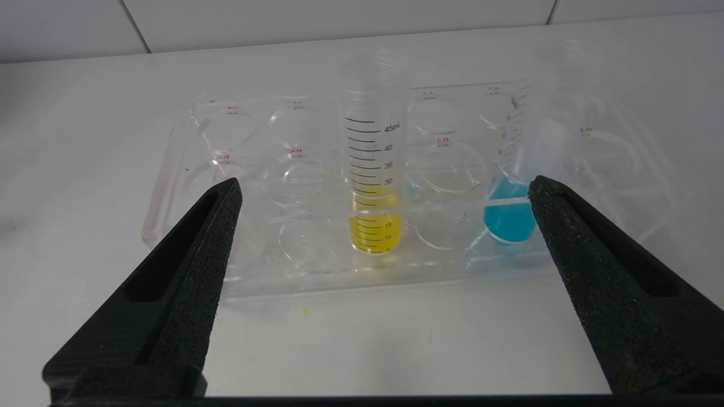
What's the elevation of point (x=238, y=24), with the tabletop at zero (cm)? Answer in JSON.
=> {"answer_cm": 1.9}
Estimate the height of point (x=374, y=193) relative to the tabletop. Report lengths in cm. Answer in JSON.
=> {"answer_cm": 6.8}
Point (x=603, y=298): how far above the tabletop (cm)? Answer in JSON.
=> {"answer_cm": 13.0}
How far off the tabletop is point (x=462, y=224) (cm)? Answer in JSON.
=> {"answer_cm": 0.0}
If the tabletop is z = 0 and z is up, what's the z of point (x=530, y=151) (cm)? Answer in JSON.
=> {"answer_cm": 8.5}
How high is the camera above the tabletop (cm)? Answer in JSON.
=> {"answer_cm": 21.1}
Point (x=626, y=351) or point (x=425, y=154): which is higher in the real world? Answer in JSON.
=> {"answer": "point (x=626, y=351)"}
